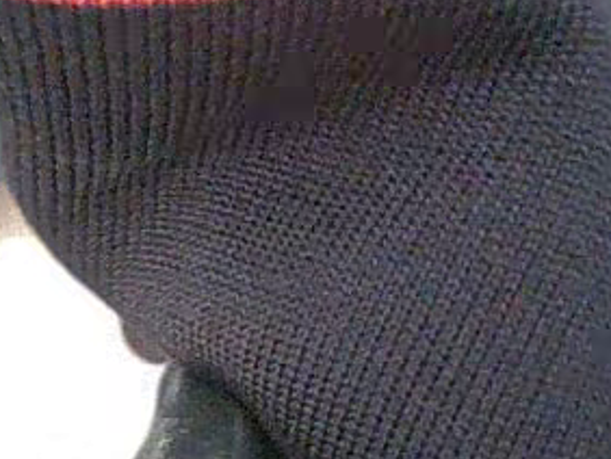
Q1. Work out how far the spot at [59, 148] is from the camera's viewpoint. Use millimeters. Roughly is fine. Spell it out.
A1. seventy-six millimetres

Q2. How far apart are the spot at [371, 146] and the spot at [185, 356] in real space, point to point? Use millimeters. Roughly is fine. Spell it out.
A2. twenty-five millimetres

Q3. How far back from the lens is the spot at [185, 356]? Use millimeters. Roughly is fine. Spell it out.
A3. seventy-seven millimetres

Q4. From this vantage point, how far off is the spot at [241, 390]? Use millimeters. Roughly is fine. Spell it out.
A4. seventy-two millimetres

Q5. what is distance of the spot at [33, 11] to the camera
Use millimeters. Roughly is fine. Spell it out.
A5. sixty-eight millimetres

